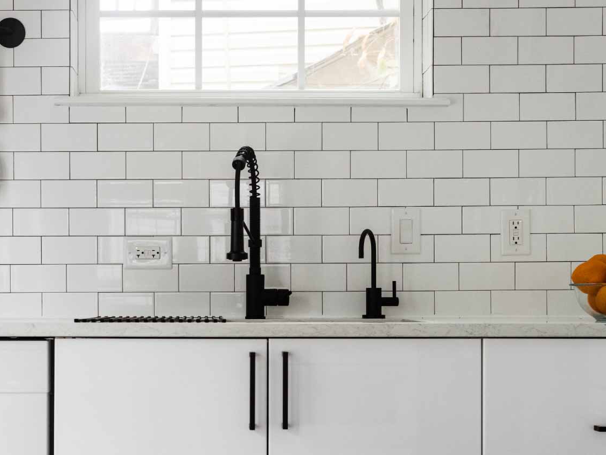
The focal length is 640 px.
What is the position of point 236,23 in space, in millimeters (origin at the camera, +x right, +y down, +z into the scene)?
(-243, -742, 2311)

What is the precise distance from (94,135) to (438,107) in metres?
1.18

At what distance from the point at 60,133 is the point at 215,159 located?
536 mm

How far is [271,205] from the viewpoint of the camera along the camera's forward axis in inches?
85.4

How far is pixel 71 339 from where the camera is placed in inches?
62.6

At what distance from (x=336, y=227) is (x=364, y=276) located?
0.63 ft

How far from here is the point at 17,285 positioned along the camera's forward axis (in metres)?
2.12

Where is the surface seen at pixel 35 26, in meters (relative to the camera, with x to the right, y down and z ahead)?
(-0.92, -0.69, 2.15)

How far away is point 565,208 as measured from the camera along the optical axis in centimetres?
220

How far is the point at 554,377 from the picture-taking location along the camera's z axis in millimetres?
1621

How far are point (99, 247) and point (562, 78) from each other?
1678mm

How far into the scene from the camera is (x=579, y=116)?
2.20 meters

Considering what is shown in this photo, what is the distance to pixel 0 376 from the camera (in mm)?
1571

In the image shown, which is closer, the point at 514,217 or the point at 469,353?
the point at 469,353

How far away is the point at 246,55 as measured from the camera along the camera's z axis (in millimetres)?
2309

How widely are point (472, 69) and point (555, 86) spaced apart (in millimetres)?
288

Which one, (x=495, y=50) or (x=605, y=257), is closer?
(x=605, y=257)

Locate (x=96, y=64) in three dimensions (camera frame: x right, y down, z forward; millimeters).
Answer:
(-739, -582, 2258)

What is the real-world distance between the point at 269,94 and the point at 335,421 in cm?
117

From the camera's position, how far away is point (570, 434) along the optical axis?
162 cm

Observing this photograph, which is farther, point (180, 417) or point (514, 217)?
point (514, 217)
